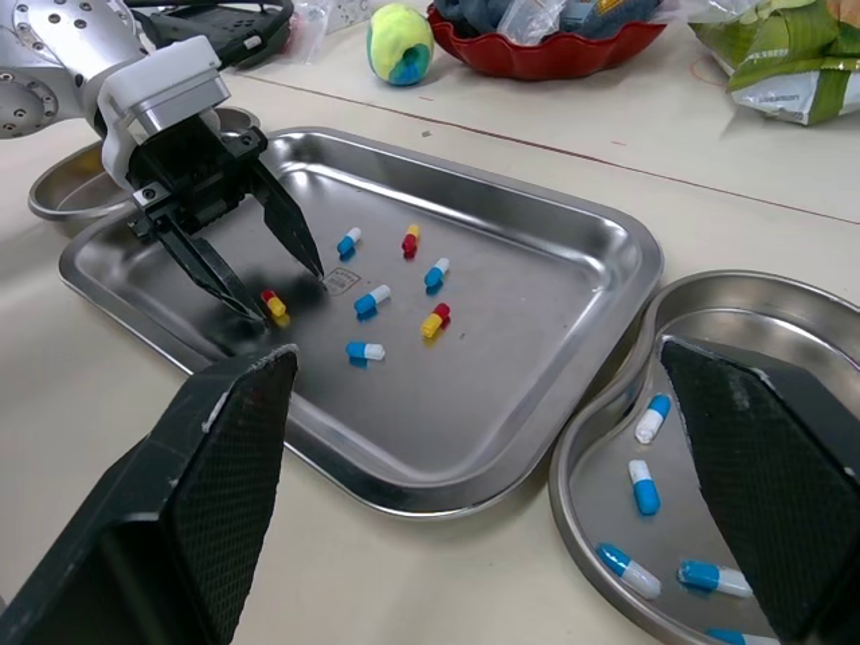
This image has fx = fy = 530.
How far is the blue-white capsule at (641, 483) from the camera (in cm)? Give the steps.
Real span: about 2.0 cm
Edges: (634, 460), (652, 514)
Span in pixels = sqrt((652 - 634)^2 + (514 - 460)^2) = 57 px
Distance = focal length * real span / span in pixels = 530 * 2.0 / 57 = 18.6 cm
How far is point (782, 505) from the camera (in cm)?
6.8
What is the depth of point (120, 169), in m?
0.268
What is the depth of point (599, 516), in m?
0.188
